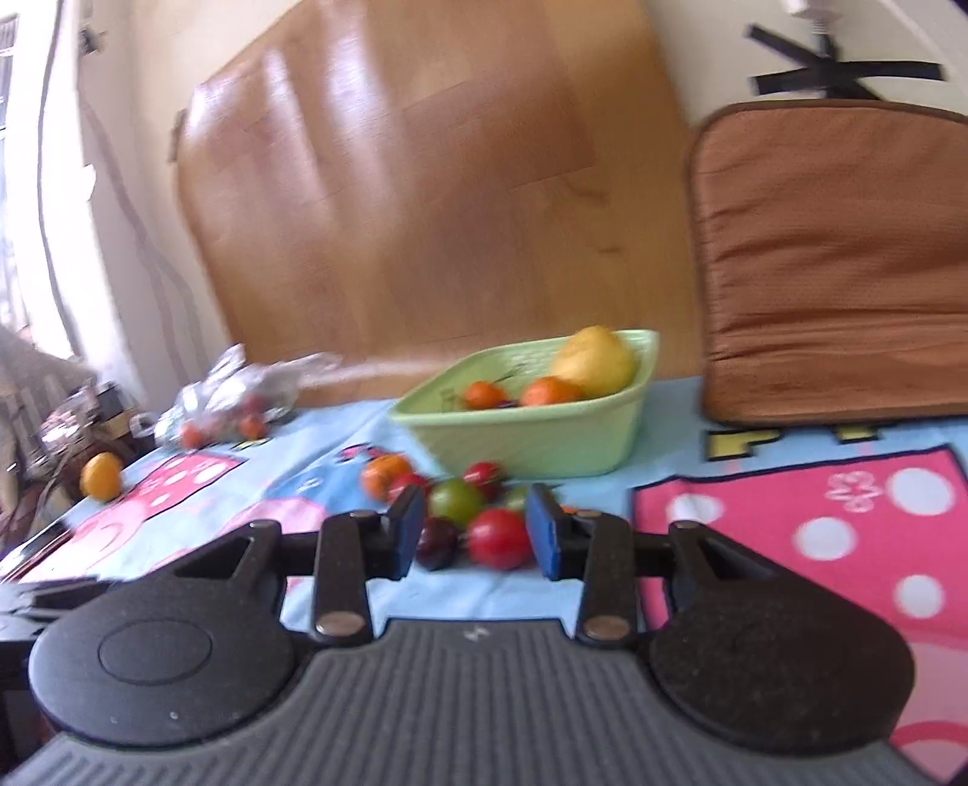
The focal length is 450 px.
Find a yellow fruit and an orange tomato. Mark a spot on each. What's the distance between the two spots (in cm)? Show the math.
Yellow fruit: pixel (596, 358), depth ≈ 32.1 cm
Orange tomato: pixel (542, 391), depth ≈ 31.6 cm
Gap across the image ≈ 4.7 cm
Depth gap = 32.1 - 31.6 = 0.5 cm
Total distance = sqrt(gap across the image^2 + depth gap^2) = sqrt(4.7^2 + 0.5^2) = 4.7 cm
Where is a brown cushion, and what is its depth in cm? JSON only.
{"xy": [832, 211], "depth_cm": 26.5}
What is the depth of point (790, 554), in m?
0.147
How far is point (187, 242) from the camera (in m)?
0.675
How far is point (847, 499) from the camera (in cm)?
15.8
